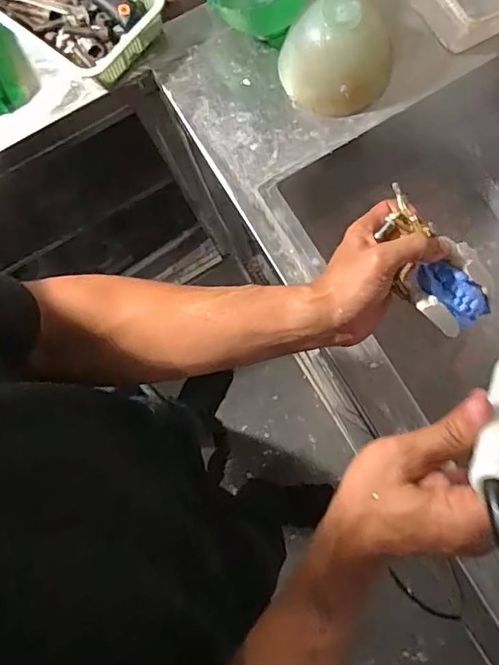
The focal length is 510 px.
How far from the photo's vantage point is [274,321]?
396 millimetres

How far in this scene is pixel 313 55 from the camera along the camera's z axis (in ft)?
1.664

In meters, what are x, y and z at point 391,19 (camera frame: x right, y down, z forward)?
(0.169, -0.373, 0.557)

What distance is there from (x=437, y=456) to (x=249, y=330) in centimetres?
16.7

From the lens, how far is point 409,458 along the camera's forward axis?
0.300 meters

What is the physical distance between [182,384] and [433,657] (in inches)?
34.78

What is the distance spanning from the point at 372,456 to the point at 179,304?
0.606 ft

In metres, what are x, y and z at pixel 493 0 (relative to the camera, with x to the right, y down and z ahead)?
(0.280, -0.379, 0.521)

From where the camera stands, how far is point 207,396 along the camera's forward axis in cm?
139.1

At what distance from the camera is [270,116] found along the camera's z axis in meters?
0.560

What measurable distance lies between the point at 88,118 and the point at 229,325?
1.203ft

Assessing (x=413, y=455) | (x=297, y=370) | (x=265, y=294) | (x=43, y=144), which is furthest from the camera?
(x=297, y=370)

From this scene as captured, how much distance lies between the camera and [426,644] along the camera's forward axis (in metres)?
1.278

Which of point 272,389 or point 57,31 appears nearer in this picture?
point 57,31

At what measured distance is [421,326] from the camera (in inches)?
32.75

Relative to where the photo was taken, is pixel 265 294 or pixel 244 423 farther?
pixel 244 423

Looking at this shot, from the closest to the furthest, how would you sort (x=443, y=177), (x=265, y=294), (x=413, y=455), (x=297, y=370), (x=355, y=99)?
(x=413, y=455) → (x=265, y=294) → (x=355, y=99) → (x=443, y=177) → (x=297, y=370)

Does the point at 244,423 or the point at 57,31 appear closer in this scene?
the point at 57,31

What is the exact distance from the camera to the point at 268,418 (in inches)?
55.31

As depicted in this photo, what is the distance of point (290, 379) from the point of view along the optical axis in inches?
55.31

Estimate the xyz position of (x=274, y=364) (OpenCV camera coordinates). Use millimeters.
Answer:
(74, 80, 1411)

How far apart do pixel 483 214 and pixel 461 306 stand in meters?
0.429

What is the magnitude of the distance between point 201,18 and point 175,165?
0.722 ft
